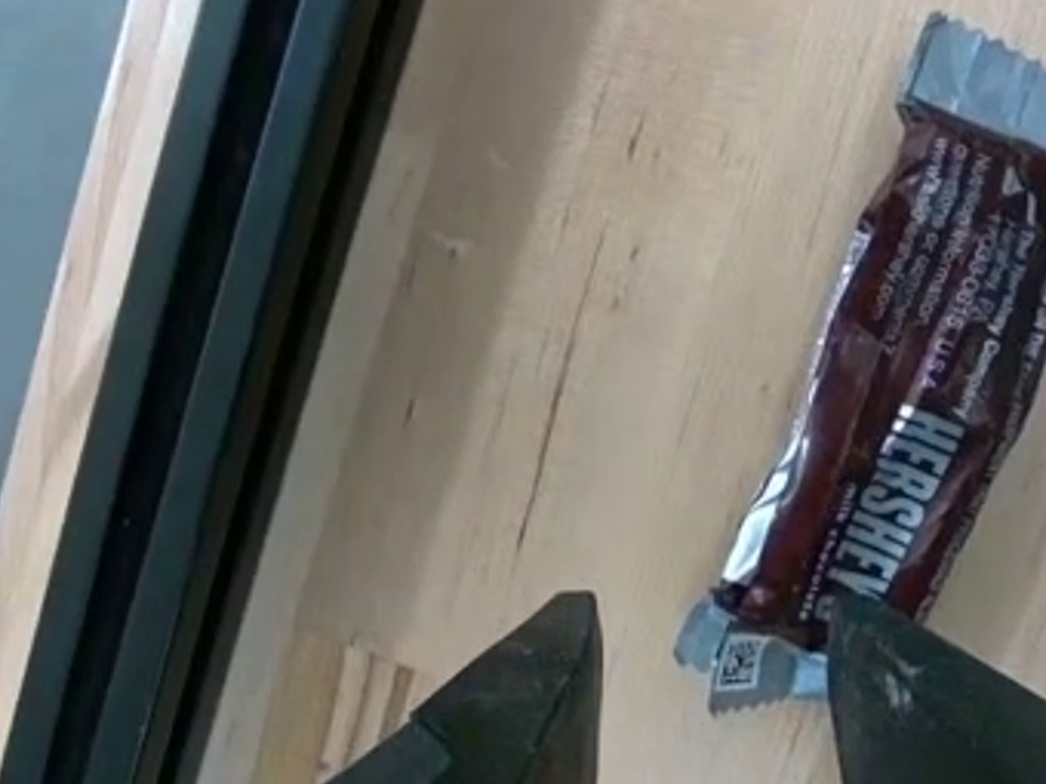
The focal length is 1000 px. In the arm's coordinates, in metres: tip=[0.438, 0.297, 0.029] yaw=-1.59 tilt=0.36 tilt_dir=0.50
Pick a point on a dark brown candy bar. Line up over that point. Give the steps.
Dark brown candy bar: at (979, 219)
Spot straight below the gripper: (741, 615)
Error right in the image ≈ 0.030 m
Error up in the image ≈ 0.050 m
Image right, in the arm's axes = (cos(yaw), sin(yaw)) = (cos(-1.59), sin(-1.59)) = (-0.019, -1.000)
Image up, in the arm's axes = (-sin(yaw), cos(yaw)) = (1.000, -0.019)
Move = error right × image right + error up × image up = 0.030 × (-0.019, -1.000) + 0.050 × (1.000, -0.019) = (0.049, -0.031) m
Goal = tip + move = (0.438, 0.297) + (0.049, -0.031) = (0.487, 0.266) m
Length of the move = √(0.049² + (-0.031)²) = 0.058 m
Lined up before moving (within 0.02 m)? 0.058 ≥ 0.02, so no
